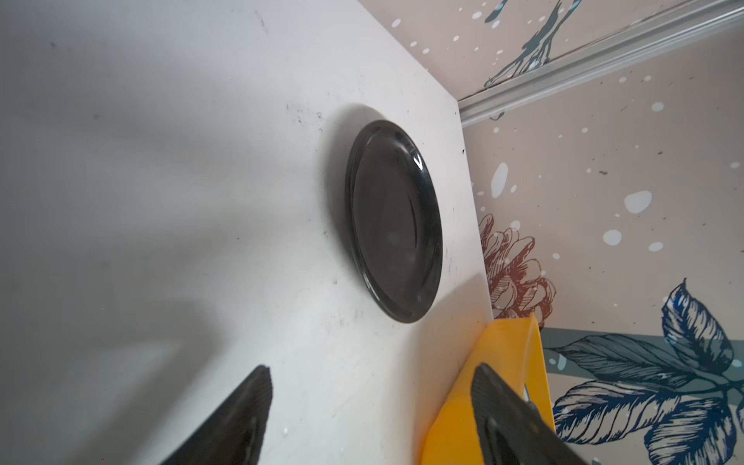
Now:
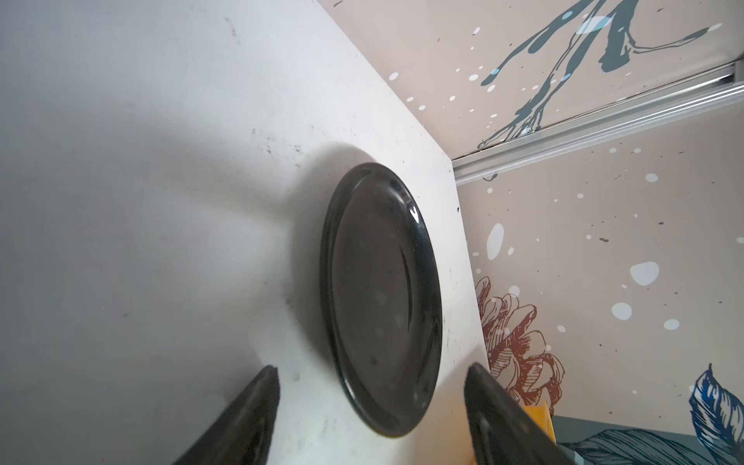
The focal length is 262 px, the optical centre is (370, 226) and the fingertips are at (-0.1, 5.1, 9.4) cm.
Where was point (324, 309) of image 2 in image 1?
[350, 237]
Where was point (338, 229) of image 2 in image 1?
[355, 179]
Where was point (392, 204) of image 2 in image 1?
[398, 154]
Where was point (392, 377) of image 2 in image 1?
[401, 284]
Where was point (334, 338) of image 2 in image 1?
[358, 254]
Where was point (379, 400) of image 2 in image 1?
[393, 298]
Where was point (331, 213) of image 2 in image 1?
[350, 165]
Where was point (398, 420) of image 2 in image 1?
[409, 313]
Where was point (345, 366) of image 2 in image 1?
[366, 272]
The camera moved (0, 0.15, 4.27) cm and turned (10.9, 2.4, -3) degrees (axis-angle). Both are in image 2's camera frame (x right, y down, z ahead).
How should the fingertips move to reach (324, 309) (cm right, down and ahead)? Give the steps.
Same point in image 1: (350, 237)
Lens distortion: small, but non-square pixels can throw off triangulation
Depth by eye ≈ 11.6 cm
Right of the camera ≈ -2.1 cm
Down from the camera ≈ 3.4 cm
Offset = (right, down, depth) - fingertips = (-2.1, 3.4, 11.6) - (-0.1, 5.1, 9.4) = (-2.0, -1.7, 2.2) cm
Between the fingers? no
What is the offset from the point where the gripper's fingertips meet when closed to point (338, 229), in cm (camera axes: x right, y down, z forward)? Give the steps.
Same point in image 1: (355, 179)
Lens distortion: small
Corrected for the turn = (355, 179) rotated by (-10.9, -2.4, 3) degrees = (345, 228)
Disparity in x = 345 - 338 = 7 px, too small to triangulate
Depth by eye ≈ 13.0 cm
Right of the camera = (x - centre x) * depth / focal length = (338 - 370) * 13.0 / 262 = -1.6 cm
Down from the camera = (y - centre y) * depth / focal length = (229 - 226) * 13.0 / 262 = 0.1 cm
Offset = (right, down, depth) - fingertips = (-1.6, 0.1, 13.0) - (-0.1, 5.1, 9.4) = (-1.5, -5.0, 3.6) cm
Between the fingers? no
